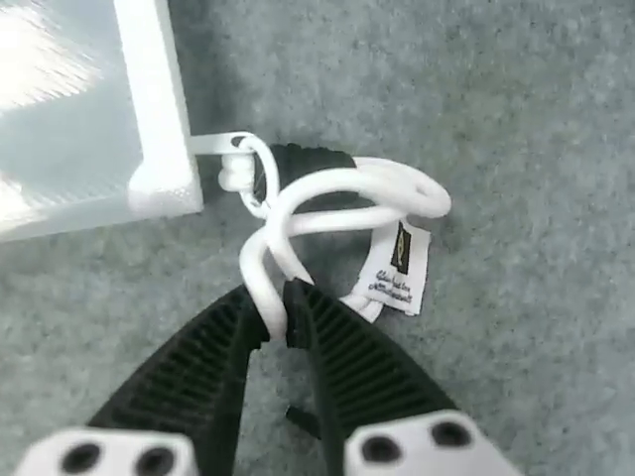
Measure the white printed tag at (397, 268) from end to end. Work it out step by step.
Physical size ~ 2.5 cm
Edge pixels: (385, 303), (412, 226)
Size in the image = sqrt((412 - 385)**2 + (303 - 226)**2) = 82 px
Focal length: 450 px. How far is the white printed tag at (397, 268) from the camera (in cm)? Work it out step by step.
Distance = focal length * physical size / size in the image = 450 * 2.5 / 82 = 13.7 cm
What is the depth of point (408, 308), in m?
0.140
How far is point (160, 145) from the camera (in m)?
0.108
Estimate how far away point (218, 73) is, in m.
0.137
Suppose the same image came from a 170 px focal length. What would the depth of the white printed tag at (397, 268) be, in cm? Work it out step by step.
Distance = focal length * physical size / size in the image = 170 * 2.5 / 82 = 5.2 cm
